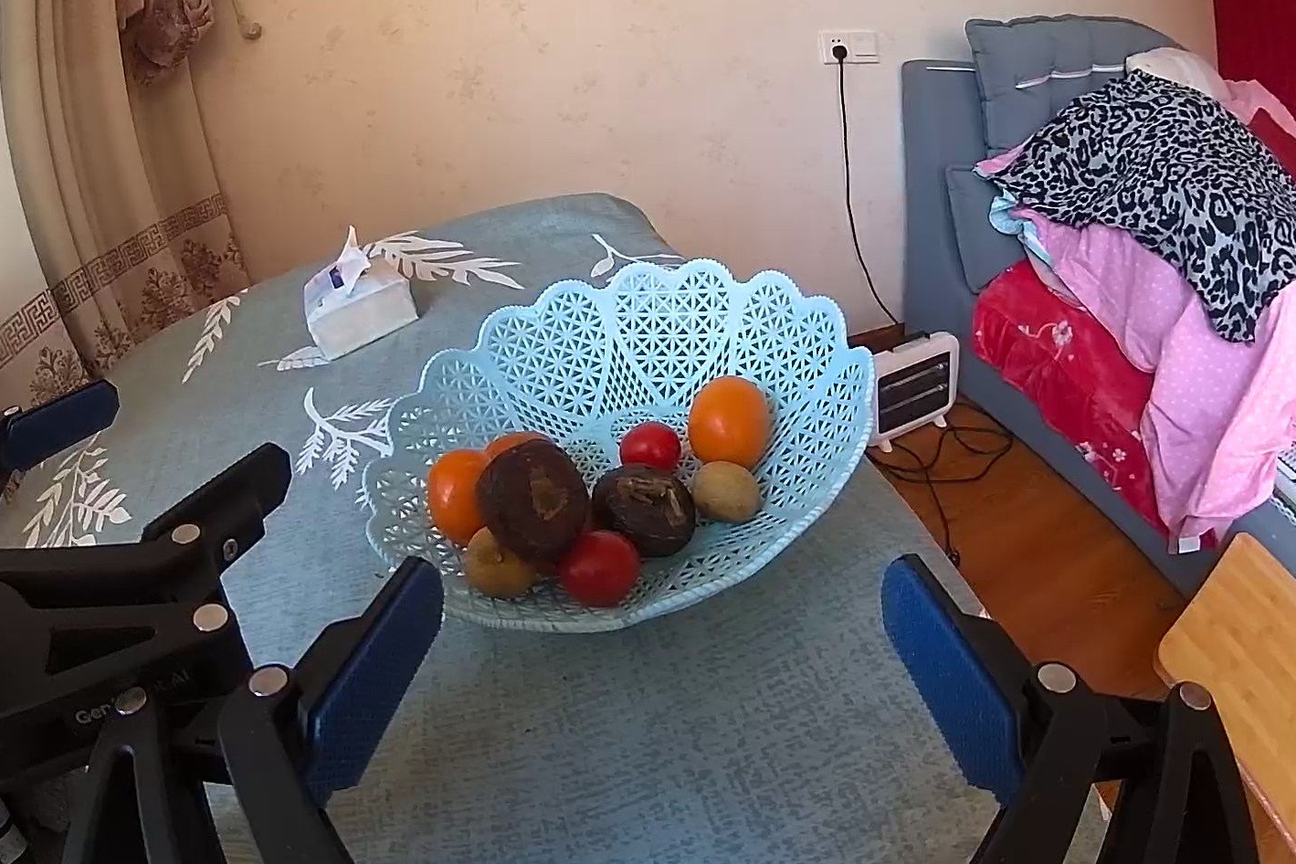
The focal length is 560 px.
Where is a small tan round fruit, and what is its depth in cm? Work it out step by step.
Pixel: (726, 494)
Endpoints: (692, 491), (760, 491)
Size in pixels = 760 - 692 = 68 px
Real size: about 2.7 cm
Depth = focal length * real size / size in pixels = 560 * 2.7 / 68 = 22.2 cm
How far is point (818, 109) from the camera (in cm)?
122.4
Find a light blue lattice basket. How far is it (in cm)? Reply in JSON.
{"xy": [574, 366], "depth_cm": 31.1}
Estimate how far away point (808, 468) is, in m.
0.22
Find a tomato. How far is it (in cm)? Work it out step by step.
Pixel: (599, 568)
Endpoints: (577, 599), (624, 537)
Size in pixels = sqrt((624 - 577)^2 + (599 - 537)^2) = 78 px
Real size: about 2.8 cm
Depth = focal length * real size / size in pixels = 560 * 2.8 / 78 = 20.1 cm
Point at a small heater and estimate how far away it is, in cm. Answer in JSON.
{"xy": [914, 374], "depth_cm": 124.7}
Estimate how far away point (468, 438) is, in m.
0.28
